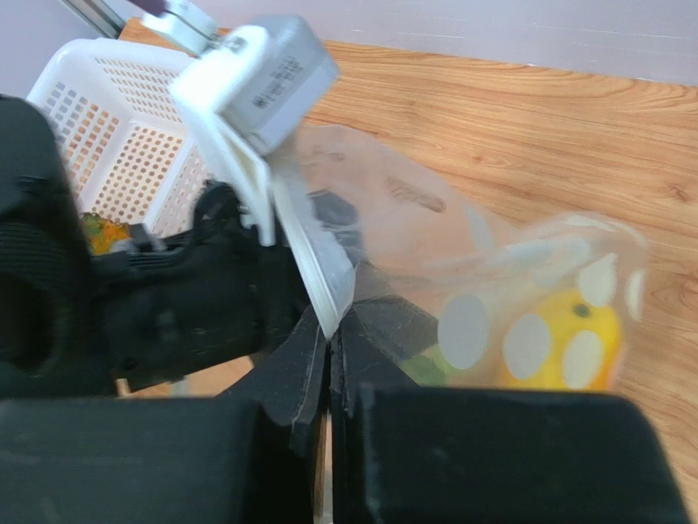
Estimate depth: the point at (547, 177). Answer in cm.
39.0

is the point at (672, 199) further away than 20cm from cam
yes

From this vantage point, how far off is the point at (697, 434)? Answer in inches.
12.2

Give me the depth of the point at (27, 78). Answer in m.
0.621

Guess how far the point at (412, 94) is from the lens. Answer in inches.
18.0

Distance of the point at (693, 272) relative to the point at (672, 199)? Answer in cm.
5.6

